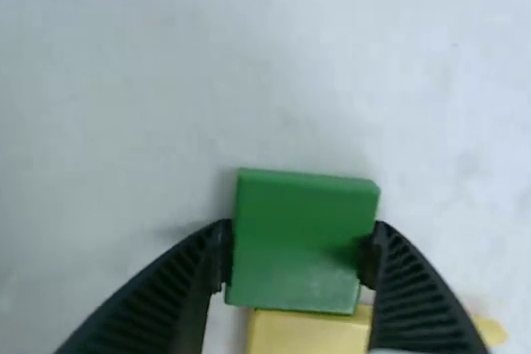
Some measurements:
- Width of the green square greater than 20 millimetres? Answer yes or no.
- yes
